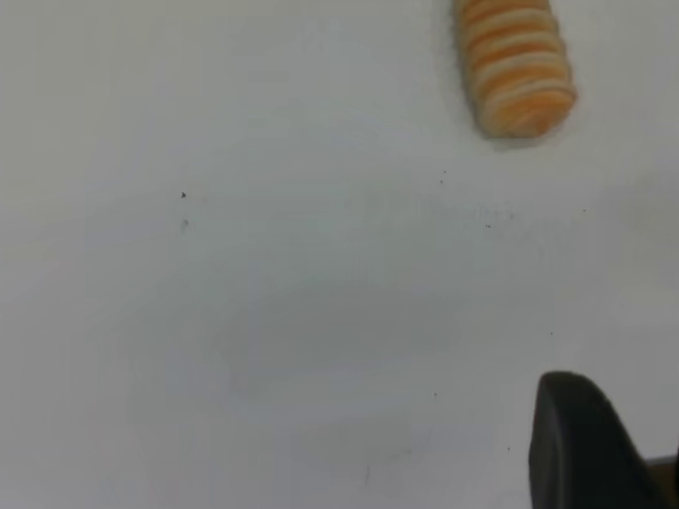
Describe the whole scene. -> A pale, mostly empty surface with small dark specks and marks fills most of the view. A ridged, orange-and-cream item that looks like a piece of bread or pastry is cut off by the top edge, right of center. A dark, rounded shape, probably part of the gripper, rises from the bottom right, with a bit of brown beside it in the corner.
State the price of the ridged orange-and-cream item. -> I can't tell its price from the photo.
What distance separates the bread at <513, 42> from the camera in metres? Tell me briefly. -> 0.485 m or so.
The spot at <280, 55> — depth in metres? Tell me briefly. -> I'd estimate 0.546 m.
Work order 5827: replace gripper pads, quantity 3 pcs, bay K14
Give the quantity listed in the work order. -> 3 pcs
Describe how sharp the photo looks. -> Slightly soft and blurry.
